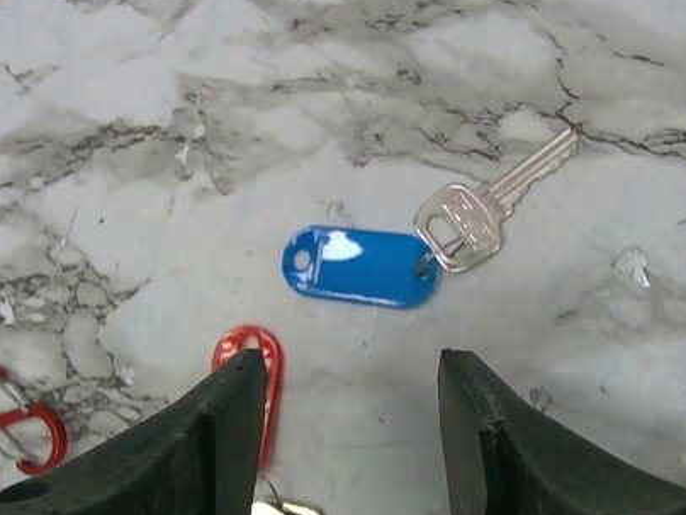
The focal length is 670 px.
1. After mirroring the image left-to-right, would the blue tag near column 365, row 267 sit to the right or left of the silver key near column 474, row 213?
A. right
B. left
A
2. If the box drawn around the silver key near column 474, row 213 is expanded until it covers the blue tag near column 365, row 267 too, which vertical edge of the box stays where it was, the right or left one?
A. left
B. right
B
